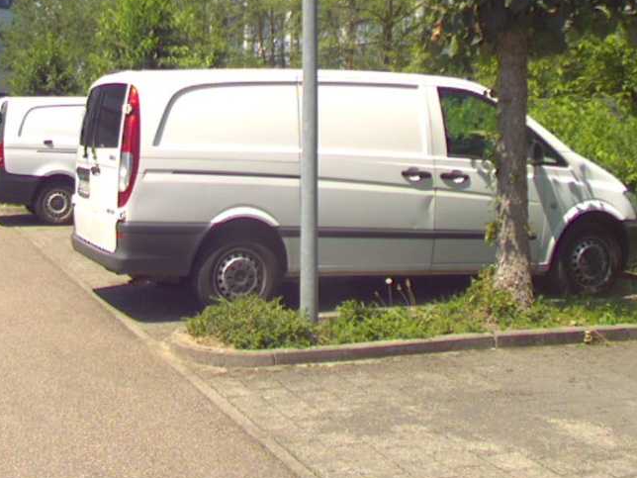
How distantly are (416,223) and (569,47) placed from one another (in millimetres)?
1830

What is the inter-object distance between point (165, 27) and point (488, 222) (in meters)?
9.90

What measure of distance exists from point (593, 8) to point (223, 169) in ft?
9.03

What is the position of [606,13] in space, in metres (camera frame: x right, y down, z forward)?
(1.94, -1.52, 7.05)

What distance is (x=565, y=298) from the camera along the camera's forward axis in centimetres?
894

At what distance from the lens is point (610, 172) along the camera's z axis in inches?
354

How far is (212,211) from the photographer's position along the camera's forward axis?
24.0 feet

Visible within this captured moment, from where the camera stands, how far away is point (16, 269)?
1009cm

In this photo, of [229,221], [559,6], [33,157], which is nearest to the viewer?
[559,6]

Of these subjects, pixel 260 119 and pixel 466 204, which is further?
pixel 466 204

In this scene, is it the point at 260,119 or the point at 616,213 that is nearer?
the point at 260,119

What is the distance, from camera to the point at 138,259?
7.15m

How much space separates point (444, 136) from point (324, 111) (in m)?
1.07

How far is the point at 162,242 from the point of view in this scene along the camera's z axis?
23.6ft

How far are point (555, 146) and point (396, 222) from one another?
1.66m

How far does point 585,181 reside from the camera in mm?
8764

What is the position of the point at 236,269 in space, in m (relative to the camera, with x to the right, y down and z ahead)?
(-0.62, 0.22, 7.48)

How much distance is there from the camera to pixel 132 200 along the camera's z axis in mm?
7070

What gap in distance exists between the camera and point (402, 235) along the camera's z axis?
26.1ft

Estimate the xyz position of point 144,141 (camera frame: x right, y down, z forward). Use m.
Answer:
(-1.27, -0.69, 7.11)

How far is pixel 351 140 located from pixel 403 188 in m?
0.56

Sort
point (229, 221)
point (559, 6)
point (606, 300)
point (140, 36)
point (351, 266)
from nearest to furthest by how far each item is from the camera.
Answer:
point (559, 6) < point (229, 221) < point (351, 266) < point (606, 300) < point (140, 36)

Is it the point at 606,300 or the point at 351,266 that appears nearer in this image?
the point at 351,266
